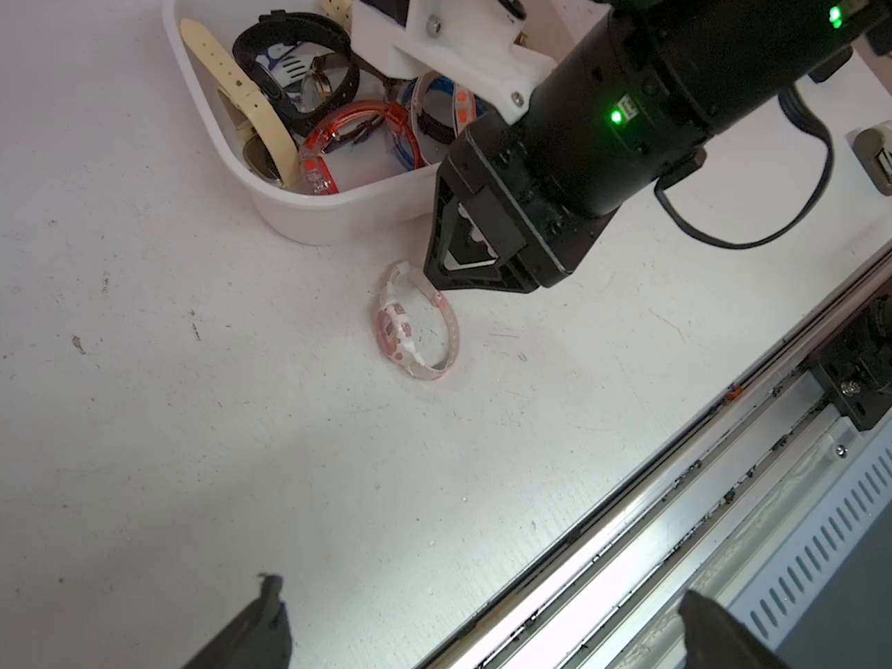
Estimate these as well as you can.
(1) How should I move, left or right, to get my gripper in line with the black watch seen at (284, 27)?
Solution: Left.
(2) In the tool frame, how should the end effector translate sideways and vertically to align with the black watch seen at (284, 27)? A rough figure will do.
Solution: 12 centimeters left and 13 centimeters up.
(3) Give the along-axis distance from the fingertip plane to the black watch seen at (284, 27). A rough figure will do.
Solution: 29 centimeters.
